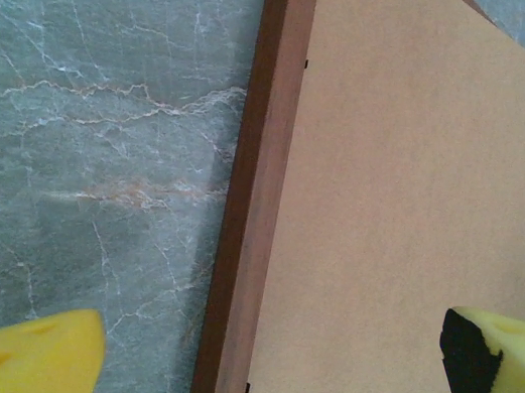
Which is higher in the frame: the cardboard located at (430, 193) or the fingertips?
The cardboard located at (430, 193)
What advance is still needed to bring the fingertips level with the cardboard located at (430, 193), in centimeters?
14.9 centimeters
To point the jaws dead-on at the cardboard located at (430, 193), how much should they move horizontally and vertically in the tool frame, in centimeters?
Right 9.8 centimeters, then down 4.1 centimeters
